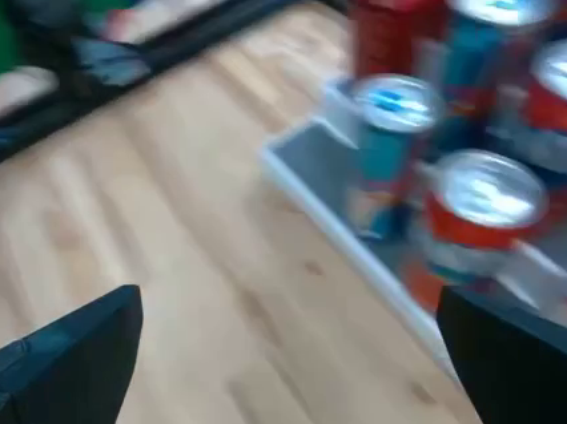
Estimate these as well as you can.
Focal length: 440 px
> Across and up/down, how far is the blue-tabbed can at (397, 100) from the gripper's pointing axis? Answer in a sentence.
Shift 77mm to the right and 39mm up.
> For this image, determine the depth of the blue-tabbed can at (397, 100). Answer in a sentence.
Its depth is about 278mm.
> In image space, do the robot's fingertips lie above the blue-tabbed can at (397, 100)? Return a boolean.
False.
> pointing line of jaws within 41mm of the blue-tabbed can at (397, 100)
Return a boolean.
False
